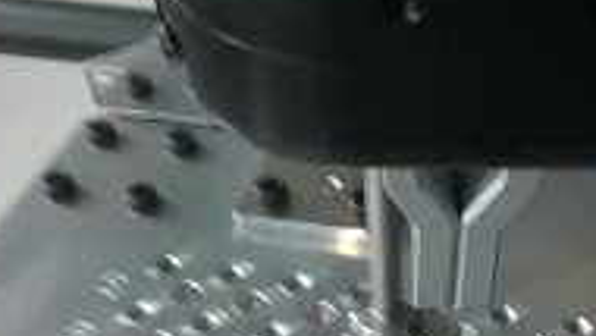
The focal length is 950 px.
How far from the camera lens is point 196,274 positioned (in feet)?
0.93

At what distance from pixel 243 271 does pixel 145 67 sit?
124 mm

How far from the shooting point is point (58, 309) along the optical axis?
0.28 m

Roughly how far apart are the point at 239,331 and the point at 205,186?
0.07 metres

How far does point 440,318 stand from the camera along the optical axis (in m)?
0.26

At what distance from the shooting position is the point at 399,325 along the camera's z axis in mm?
252

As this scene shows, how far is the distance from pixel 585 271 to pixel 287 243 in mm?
89

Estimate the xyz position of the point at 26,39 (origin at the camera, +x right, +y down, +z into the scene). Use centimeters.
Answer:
(-13.0, -6.1, 47.8)

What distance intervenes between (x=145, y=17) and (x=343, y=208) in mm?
207

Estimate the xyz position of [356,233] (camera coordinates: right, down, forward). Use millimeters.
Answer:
(17, 20, 286)

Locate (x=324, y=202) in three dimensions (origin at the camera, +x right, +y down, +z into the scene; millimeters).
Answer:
(8, 11, 297)

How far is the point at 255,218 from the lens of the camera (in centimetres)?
29.5

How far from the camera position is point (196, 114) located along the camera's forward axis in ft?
1.15

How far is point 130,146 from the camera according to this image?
34.0 centimetres

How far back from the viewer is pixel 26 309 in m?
0.28

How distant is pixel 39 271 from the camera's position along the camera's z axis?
292mm

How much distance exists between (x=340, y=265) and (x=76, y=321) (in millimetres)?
76
